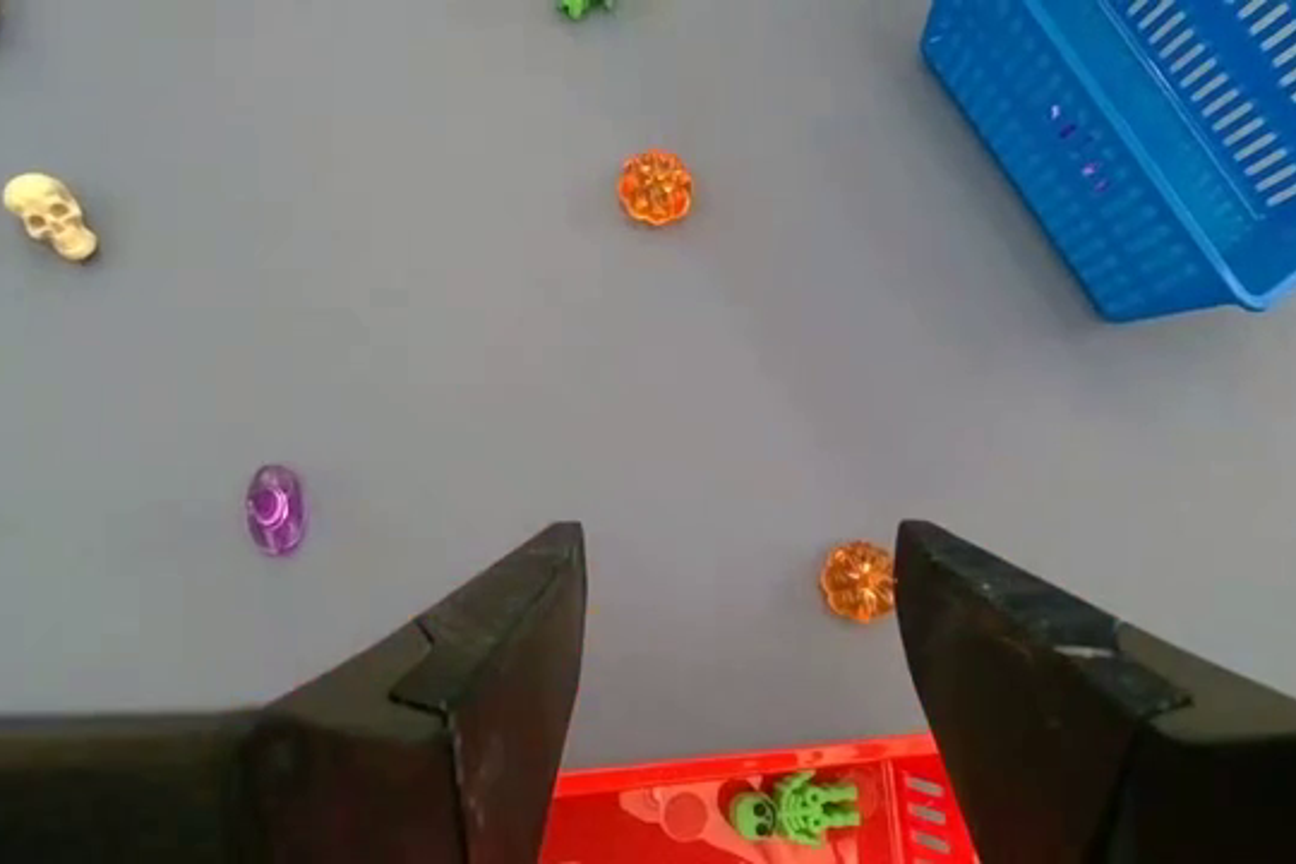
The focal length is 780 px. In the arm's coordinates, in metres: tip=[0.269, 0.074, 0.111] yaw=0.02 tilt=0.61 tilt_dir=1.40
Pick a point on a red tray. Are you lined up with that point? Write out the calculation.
Red tray: at (632, 812)
Going straight down, the gripper lands at: (656, 592)
Gap right in the picture ~ -0.007 m
Gap up in the picture ~ -0.059 m
Picture right, in the arm's axes = (cos(yaw), sin(yaw)) = (cos(0.02), sin(0.02)) = (1.000, 0.020)
Picture up, in the arm's axes = (-sin(yaw), cos(yaw)) = (-0.020, 1.000)
Move = gap right * picture right + gap up * picture up = -0.007 * (1.000, 0.020) + (-0.059) * (-0.020, 1.000) = (-0.006, -0.059) m
New position = tip + move = (0.269, 0.074) + (-0.006, -0.059) = (0.263, 0.015) m
Length of the move = sqrt((-0.006)**2 + (-0.059)**2) = 0.059 m
Lined up (within 0.02 m)? 0.059 >= 0.02, so no
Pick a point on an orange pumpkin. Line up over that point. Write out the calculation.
Orange pumpkin: at (858, 584)
Going straight down, the gripper lands at: (656, 592)
Gap right in the picture ~ 0.060 m
Gap up in the picture ~ 0.003 m
Picture right, in the arm's axes = (cos(yaw), sin(yaw)) = (cos(0.02), sin(0.02)) = (1.000, 0.020)
Picture up, in the arm's axes = (-sin(yaw), cos(yaw)) = (-0.020, 1.000)
Move = gap right * picture right + gap up * picture up = 0.060 * (1.000, 0.020) + 0.003 * (-0.020, 1.000) = (0.060, 0.004) m
New position = tip + move = (0.269, 0.074) + (0.060, 0.004) = (0.329, 0.078) m
Length of the move = sqrt(0.060**2 + 0.004**2) = 0.060 m
Lined up to begin with (within 0.02 m)? 0.060 >= 0.02, so no
